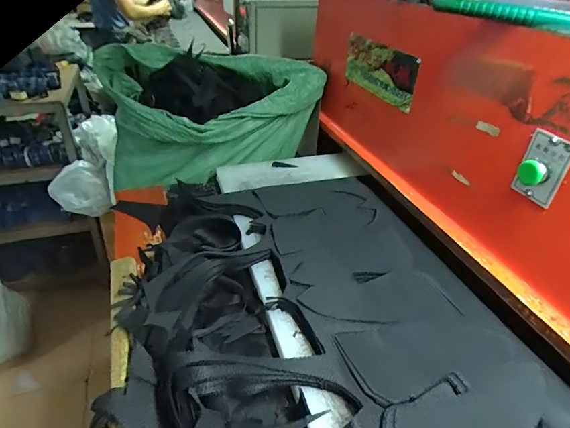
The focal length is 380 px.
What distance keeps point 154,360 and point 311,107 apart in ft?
2.51

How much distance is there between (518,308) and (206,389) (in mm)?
451

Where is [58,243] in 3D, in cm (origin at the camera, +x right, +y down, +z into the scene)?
(-104.7, 13.8, 174.9)

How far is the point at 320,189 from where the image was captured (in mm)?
906

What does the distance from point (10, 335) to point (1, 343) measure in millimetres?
54

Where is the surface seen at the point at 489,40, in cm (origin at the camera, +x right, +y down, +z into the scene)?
(30.9, -26.2, 57.2)

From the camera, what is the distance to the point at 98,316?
172.4 centimetres

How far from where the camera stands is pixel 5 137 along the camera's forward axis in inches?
58.00

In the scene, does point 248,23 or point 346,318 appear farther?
point 248,23

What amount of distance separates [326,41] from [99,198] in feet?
3.24

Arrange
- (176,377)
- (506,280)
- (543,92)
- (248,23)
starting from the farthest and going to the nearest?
(248,23), (506,280), (543,92), (176,377)

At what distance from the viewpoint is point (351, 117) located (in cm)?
100.7

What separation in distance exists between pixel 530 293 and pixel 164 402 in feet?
1.74

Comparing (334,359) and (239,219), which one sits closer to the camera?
(334,359)

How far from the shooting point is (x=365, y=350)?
535 mm

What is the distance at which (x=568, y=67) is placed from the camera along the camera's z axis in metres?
0.45

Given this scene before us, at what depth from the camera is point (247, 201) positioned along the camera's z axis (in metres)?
0.84

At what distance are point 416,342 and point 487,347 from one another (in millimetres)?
102

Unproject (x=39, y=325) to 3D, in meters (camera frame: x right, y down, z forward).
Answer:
(-1.123, 0.511, 1.737)

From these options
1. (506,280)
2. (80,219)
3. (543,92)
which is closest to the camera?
(543,92)

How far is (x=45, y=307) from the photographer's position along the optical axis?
1750mm

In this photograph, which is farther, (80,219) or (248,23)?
(80,219)

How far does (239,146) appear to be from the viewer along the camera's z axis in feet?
3.37
